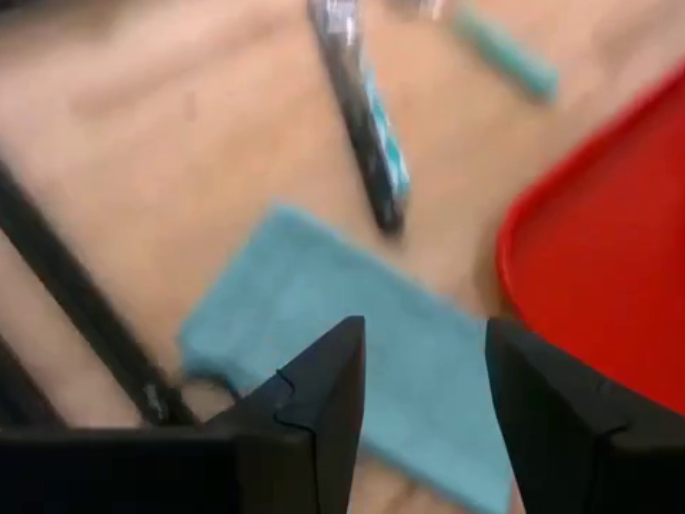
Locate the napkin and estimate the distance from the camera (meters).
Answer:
(316, 293), 0.320 meters

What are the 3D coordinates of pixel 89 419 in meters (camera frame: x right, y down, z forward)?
(-0.144, 0.093, 0.277)

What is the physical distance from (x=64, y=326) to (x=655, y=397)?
0.431 meters

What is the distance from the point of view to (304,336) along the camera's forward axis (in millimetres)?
310

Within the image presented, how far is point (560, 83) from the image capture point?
42.2 cm

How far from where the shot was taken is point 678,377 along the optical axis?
36.1cm

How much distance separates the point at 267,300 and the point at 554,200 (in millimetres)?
255

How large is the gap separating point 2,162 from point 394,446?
0.309 meters

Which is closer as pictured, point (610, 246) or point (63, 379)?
point (63, 379)

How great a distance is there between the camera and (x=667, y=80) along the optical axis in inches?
16.70

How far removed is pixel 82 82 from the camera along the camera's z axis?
335 mm

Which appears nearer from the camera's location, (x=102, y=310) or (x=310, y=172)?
(x=102, y=310)

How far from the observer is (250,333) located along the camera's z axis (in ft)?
0.994

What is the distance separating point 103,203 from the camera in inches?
12.46

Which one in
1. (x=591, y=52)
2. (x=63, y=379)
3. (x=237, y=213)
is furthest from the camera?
(x=591, y=52)

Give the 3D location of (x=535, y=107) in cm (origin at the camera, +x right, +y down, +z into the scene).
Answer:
(17.8, -13.7, 40.8)

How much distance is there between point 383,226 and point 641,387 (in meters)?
0.249

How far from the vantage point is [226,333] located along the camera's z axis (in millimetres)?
299
